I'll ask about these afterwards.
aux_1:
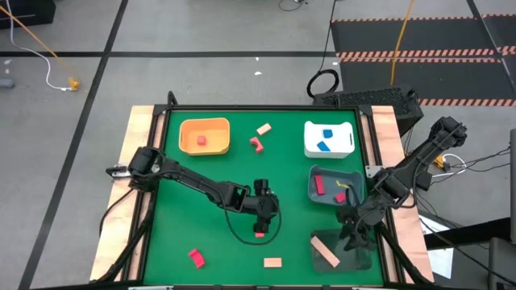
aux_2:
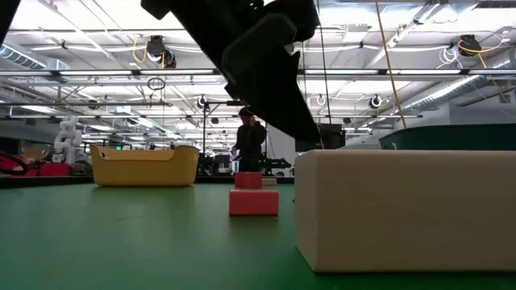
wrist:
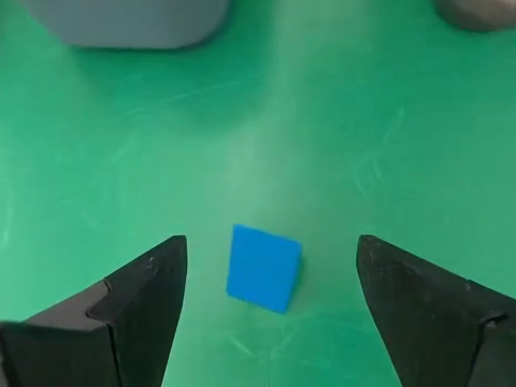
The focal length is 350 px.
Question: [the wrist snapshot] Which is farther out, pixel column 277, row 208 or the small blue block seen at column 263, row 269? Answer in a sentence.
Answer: Seen from the camera, of pixel column 277, row 208 and the small blue block seen at column 263, row 269 the further one is pixel column 277, row 208.

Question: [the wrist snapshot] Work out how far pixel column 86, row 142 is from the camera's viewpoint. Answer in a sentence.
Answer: The range from the camera to pixel column 86, row 142 is 20.3 centimeters.

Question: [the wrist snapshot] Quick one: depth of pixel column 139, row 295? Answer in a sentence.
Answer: Pixel column 139, row 295 sits 6.8 centimeters from the camera.

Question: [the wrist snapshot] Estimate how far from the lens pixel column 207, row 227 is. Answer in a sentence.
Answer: The distance from the camera to pixel column 207, row 227 is 17.8 centimeters.

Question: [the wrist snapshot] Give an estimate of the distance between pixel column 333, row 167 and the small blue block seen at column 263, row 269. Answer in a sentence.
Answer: A straight line from pixel column 333, row 167 to the small blue block seen at column 263, row 269 would be 6.6 centimeters long.

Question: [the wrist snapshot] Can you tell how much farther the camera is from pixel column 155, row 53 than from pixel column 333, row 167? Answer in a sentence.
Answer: From the viewpoint, pixel column 155, row 53 is farther than pixel column 333, row 167 by approximately 3.8 centimeters.

